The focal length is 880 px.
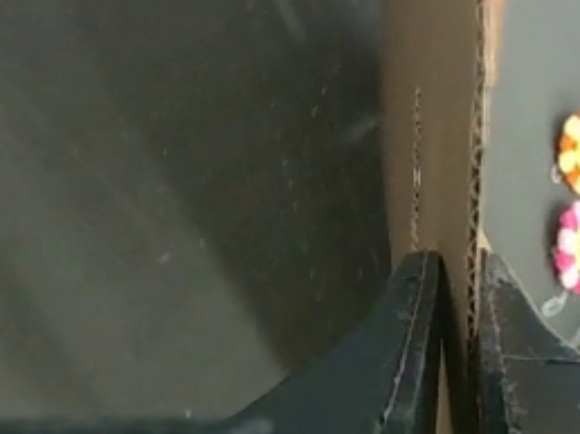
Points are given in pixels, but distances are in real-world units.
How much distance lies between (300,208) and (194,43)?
0.10 meters

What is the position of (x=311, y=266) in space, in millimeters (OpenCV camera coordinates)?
(13, 26, 483)

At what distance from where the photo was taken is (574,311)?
657 mm

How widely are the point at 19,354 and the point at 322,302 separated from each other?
16.6 centimetres

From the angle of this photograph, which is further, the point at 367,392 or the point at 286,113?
the point at 286,113

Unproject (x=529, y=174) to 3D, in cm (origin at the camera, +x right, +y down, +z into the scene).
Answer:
(17.7, -3.1, 63.5)

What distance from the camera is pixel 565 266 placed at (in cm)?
63.5

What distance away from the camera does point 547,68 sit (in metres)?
0.67

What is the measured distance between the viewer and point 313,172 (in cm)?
49.1

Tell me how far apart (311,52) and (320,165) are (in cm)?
6.4

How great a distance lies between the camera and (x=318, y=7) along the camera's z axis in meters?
0.51

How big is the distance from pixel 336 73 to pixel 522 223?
20.1 cm

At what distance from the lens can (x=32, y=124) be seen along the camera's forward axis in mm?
386

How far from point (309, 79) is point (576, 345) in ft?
1.04

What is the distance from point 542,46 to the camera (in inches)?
26.42

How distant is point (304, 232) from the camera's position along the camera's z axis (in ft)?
1.58

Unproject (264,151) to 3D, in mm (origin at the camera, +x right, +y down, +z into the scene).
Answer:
(-12, -35, 469)

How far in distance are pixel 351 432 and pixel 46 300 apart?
322 millimetres

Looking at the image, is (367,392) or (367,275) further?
(367,275)

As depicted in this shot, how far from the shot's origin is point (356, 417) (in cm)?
8.2
